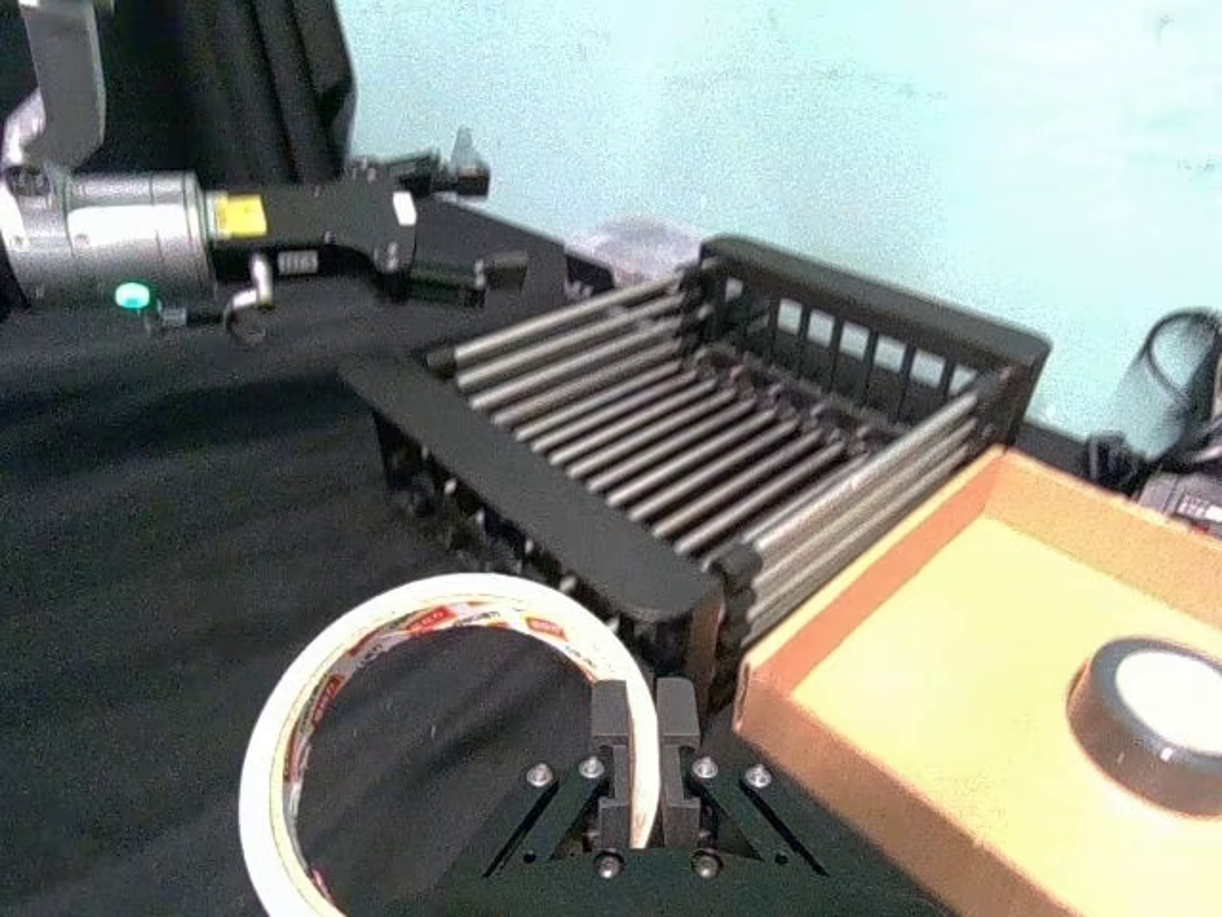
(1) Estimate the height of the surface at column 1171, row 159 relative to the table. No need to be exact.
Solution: 16 cm
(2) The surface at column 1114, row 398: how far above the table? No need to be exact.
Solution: 3 cm
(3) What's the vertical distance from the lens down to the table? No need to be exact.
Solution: 25 cm
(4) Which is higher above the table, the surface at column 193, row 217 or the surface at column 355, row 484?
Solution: The surface at column 193, row 217
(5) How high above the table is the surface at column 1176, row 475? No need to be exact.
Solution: 4 cm
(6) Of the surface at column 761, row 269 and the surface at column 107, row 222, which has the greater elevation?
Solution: The surface at column 107, row 222
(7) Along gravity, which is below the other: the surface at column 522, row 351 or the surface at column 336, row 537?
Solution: The surface at column 336, row 537
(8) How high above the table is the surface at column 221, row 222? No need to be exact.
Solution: 14 cm
